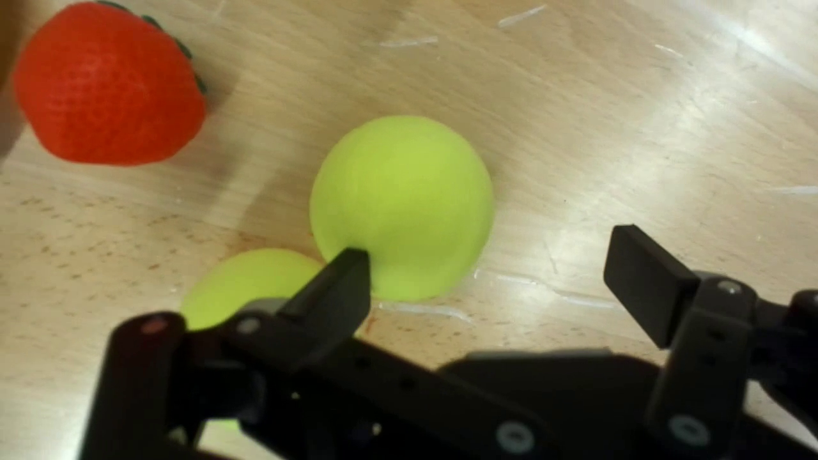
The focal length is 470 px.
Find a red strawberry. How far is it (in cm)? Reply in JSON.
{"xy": [105, 93], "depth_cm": 12.6}
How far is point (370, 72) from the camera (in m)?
0.17
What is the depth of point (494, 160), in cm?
17.9
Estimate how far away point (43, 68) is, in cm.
12.3
